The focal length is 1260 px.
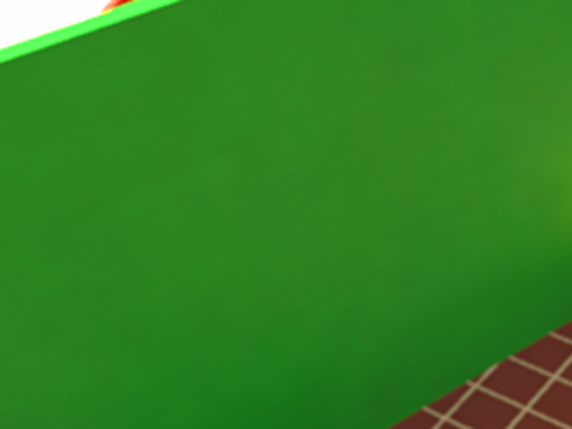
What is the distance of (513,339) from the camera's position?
555mm

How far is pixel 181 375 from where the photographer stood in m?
0.43

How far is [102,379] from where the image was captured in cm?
40.7

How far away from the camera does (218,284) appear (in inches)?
16.59

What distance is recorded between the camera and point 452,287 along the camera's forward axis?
1.664 feet

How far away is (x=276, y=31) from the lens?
38.8 cm

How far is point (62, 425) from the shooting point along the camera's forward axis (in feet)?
1.33
